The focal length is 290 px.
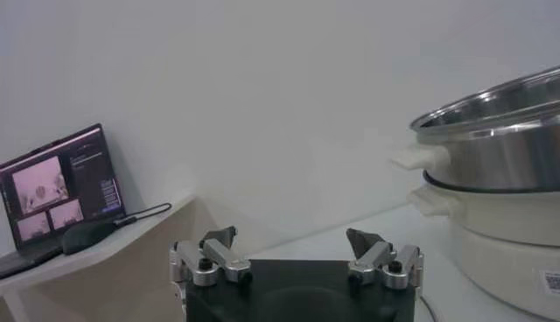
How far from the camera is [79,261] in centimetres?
42.9

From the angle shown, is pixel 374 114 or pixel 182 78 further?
pixel 182 78

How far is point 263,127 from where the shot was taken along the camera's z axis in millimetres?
715

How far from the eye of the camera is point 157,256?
803mm

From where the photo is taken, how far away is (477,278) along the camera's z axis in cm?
35.3

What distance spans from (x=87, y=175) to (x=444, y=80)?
2.992 ft

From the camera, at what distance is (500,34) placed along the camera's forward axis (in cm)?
61.7

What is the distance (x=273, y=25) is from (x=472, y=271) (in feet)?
2.03

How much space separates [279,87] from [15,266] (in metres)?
0.62

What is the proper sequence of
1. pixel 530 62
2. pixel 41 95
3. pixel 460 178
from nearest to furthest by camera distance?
pixel 460 178 → pixel 530 62 → pixel 41 95

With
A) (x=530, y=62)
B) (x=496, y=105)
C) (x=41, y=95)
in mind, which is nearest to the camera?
(x=496, y=105)

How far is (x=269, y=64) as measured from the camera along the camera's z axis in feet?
2.27

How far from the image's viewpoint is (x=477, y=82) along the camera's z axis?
637 mm

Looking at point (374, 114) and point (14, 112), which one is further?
point (14, 112)

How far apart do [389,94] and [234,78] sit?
14.65 inches

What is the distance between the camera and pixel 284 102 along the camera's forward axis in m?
0.70

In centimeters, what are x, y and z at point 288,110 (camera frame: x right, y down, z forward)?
(1.7, -12.5, 70.2)

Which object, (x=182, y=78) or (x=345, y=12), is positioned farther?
(x=182, y=78)

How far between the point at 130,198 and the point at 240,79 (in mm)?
445

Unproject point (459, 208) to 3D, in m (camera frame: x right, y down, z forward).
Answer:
(0.201, 0.052, 0.321)

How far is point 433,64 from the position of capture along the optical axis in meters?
0.64

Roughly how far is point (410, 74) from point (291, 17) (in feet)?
1.00

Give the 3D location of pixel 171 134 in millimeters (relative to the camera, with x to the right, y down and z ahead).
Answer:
(-286, -73, 750)
